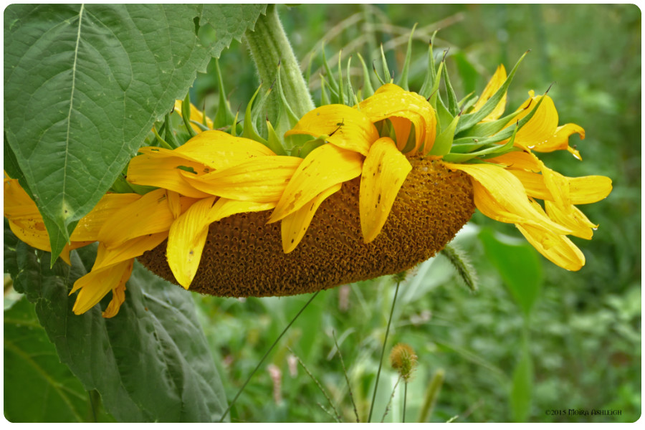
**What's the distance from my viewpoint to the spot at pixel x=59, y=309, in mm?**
629 mm

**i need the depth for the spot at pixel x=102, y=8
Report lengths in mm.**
517 mm

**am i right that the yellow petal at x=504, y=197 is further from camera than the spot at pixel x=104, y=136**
yes

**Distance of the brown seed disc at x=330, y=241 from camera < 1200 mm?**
yes

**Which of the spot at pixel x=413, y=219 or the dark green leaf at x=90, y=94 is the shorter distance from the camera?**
the dark green leaf at x=90, y=94

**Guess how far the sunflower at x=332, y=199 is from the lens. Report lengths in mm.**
564 mm

